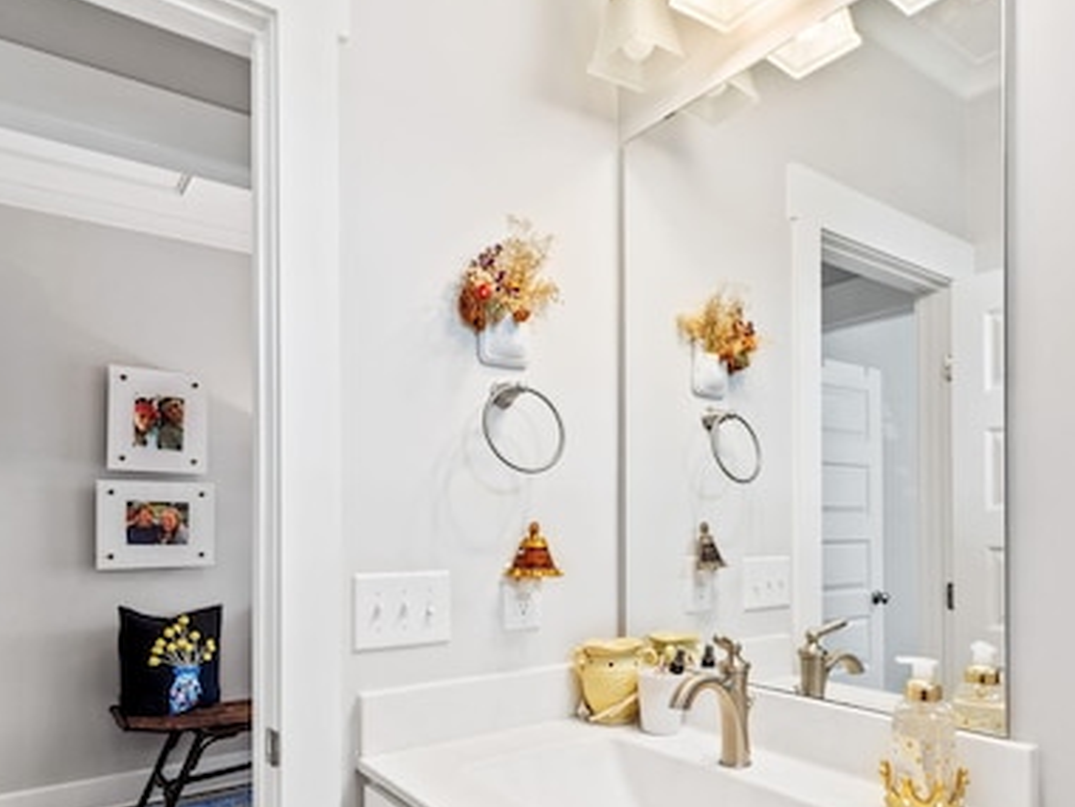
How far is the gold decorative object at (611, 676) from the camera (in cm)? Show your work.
Edges: (612, 637), (612, 725)
Actual size ≈ 16.9 cm
Apparent size = 725 − 637 = 88 px
Focal length ≈ 770 px
Depth = focal length × actual size / apparent size = 770 × 16.9 / 88 = 147.9 cm
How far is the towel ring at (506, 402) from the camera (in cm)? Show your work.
Edges: (523, 383), (523, 475)
Actual size ≈ 17.4 cm
Apparent size = 475 − 383 = 92 px
Depth = focal length × actual size / apparent size = 770 × 17.4 / 92 = 145.6 cm
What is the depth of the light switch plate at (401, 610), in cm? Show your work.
Edges: (353, 610), (451, 610)
Actual size ≈ 16.7 cm
Apparent size = 451 − 353 = 98 px
Depth = focal length × actual size / apparent size = 770 × 16.7 / 98 = 131.2 cm
